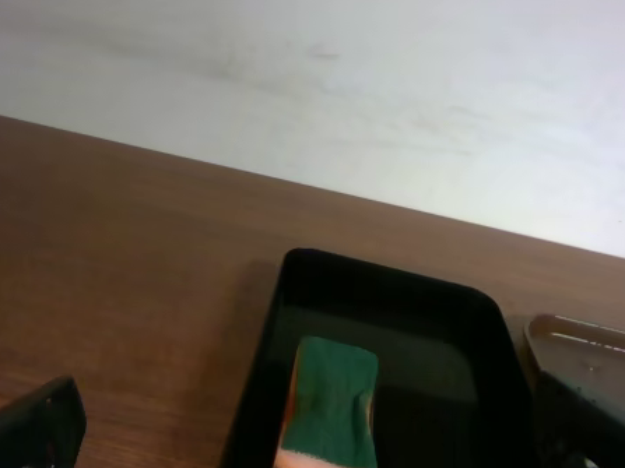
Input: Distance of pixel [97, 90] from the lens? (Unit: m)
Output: 0.606 meters
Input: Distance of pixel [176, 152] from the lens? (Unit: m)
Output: 0.633 meters
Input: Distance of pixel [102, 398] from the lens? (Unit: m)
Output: 0.275 meters
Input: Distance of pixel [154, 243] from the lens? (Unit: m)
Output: 0.431 meters
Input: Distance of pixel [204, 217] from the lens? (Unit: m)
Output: 0.497 meters
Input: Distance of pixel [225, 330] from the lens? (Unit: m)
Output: 0.351 meters
